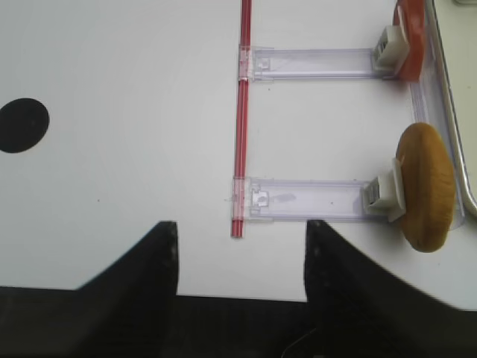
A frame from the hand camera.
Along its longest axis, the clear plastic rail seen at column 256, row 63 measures thirteen centimetres.
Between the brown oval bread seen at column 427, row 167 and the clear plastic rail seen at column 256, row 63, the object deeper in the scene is the clear plastic rail.
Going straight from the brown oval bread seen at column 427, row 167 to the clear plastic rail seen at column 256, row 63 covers twenty centimetres.
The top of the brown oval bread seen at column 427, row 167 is ten centimetres above the table.
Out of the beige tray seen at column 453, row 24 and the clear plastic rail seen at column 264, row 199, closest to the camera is the clear plastic rail.
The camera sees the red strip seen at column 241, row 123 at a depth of thirty-five centimetres.
